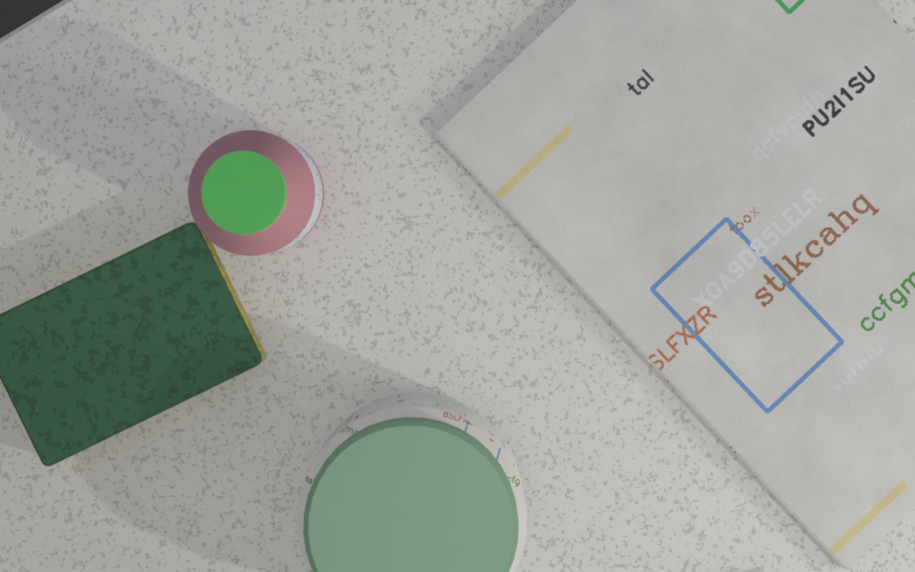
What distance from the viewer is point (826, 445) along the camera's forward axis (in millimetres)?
1013

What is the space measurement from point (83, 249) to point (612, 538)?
0.242 meters

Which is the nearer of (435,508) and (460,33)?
(435,508)

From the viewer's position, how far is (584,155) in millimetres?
1010

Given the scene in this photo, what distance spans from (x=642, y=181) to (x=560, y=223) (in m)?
0.036

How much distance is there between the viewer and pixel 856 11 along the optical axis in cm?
100.8

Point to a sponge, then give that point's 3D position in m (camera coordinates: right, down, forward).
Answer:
[124,343], at (-0.130, 0.022, 0.995)

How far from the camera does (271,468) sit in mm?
1023

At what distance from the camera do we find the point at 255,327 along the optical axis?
1.022 metres

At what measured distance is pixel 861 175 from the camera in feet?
3.313

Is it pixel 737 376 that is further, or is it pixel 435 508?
pixel 737 376

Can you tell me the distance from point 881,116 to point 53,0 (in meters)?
0.944

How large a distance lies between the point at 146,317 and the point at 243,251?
69 mm

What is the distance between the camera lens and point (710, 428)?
40.26 inches

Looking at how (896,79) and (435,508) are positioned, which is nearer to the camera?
(435,508)

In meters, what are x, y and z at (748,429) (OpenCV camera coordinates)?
(0.115, 0.057, 1.013)

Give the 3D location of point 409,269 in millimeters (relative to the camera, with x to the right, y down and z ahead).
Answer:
(-19, -6, 1021)

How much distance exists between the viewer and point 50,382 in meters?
0.995
